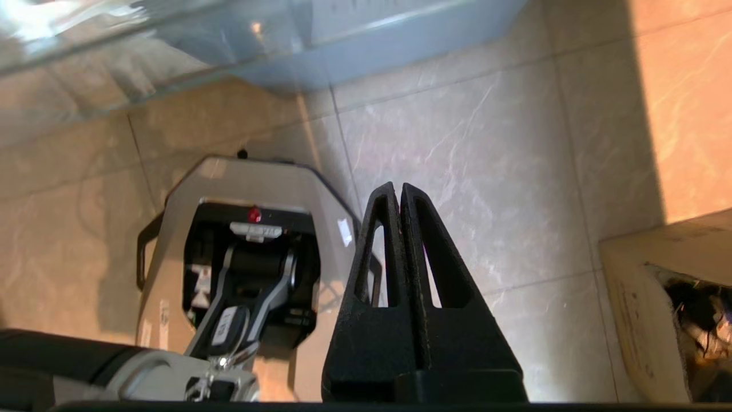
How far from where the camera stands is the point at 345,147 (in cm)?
106.3

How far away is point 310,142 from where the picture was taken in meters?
1.074

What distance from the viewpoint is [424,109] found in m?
1.017

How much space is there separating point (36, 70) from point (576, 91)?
118.5 cm

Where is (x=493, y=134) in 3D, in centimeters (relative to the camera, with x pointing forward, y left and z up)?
(100.5, -34.2, 19.1)

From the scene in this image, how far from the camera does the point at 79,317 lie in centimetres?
126.1

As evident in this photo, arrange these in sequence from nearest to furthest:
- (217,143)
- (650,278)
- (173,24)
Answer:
(173,24) → (650,278) → (217,143)

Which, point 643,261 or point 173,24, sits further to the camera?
point 643,261

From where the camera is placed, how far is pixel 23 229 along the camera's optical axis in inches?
48.48

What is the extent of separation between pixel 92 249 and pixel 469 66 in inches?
51.71

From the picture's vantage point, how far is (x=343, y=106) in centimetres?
104.4

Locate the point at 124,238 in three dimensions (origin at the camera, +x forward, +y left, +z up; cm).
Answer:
(119.0, 79.2, -11.1)

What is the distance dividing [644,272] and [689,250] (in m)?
0.097

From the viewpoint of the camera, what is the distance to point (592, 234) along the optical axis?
100.9cm

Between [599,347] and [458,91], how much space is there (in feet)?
2.748

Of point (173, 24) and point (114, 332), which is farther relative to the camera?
point (114, 332)

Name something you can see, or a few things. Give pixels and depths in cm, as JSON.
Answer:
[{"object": "brown cardboard box", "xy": [647, 297], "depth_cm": 82.3}]

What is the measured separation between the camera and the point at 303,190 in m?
0.870
